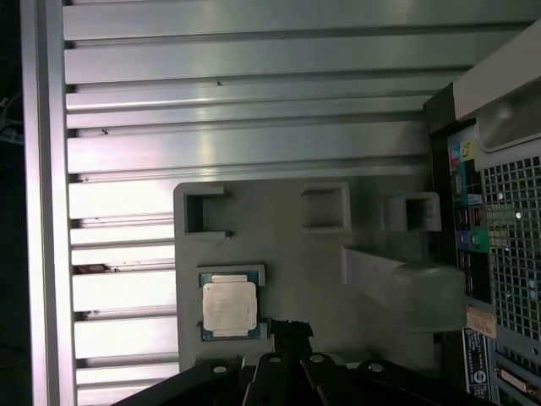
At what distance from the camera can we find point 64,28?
0.293m

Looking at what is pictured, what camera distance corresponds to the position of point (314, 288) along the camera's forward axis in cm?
28.4

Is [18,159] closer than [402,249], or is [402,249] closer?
[402,249]

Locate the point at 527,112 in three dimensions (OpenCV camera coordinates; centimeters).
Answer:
(15.6, -5.8, 20.1)

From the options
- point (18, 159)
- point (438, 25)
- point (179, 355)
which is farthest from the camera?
point (18, 159)

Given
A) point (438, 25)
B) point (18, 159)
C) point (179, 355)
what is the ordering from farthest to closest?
point (18, 159)
point (438, 25)
point (179, 355)

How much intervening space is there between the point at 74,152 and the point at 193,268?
14.5 cm

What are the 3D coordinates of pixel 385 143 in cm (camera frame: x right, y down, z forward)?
(10.3, -5.7, 29.7)

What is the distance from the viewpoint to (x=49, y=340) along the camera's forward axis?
0.925ft

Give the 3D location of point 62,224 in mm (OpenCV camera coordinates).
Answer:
(-178, 14, 287)

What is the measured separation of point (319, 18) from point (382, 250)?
21.5 cm

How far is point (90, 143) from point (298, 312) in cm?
23.2

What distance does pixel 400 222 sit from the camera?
253 mm

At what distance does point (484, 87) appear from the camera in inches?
8.28

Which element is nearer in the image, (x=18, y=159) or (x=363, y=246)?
(x=363, y=246)

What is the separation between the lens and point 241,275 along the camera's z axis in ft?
0.888

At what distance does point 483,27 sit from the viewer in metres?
0.302

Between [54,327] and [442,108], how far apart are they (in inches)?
14.43

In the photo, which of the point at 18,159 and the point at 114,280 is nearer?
the point at 114,280

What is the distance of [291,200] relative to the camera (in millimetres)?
286

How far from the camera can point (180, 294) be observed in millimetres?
281

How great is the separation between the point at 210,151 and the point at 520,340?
26.4cm

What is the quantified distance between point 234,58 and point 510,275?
0.271m
